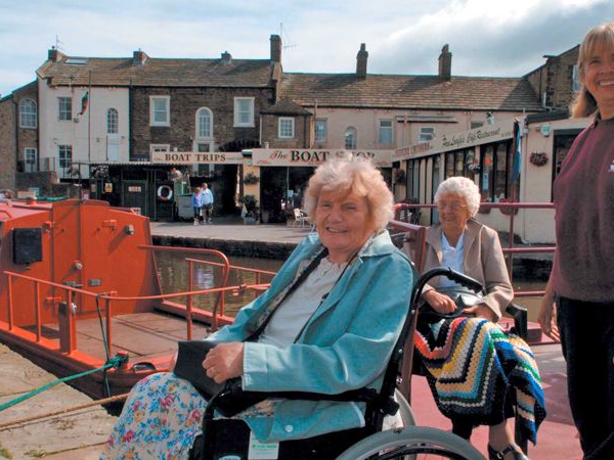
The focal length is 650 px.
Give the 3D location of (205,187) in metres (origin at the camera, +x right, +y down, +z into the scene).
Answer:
(-3.92, -1.64, 25.10)

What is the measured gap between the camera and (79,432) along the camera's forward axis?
3.72m

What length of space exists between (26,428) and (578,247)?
124 inches

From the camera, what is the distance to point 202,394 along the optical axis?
7.44 ft

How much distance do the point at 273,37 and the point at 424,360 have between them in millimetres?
35562

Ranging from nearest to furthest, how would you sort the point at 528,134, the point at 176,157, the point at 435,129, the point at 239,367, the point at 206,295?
the point at 239,367 < the point at 206,295 < the point at 528,134 < the point at 176,157 < the point at 435,129

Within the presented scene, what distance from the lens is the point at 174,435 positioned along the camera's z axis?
88.4 inches

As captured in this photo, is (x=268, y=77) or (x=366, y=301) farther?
(x=268, y=77)

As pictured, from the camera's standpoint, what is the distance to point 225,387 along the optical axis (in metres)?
2.04

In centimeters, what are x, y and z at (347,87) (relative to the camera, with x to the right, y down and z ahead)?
(222, -781, 3539)

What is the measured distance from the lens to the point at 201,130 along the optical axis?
35.0m

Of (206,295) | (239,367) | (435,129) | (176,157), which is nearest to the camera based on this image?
(239,367)

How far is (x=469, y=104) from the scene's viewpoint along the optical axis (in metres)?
33.8

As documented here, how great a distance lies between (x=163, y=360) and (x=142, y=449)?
3.53m

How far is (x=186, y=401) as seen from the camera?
227 cm

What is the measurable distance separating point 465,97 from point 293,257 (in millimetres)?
33501

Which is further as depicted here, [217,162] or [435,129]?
[435,129]

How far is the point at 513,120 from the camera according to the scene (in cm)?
1605

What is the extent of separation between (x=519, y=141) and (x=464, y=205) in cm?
1331

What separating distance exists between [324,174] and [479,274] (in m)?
1.24

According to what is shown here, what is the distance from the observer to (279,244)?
17.3 meters

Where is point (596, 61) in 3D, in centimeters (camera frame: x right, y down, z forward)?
(103, -60, 228)

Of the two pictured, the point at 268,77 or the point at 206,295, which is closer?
the point at 206,295
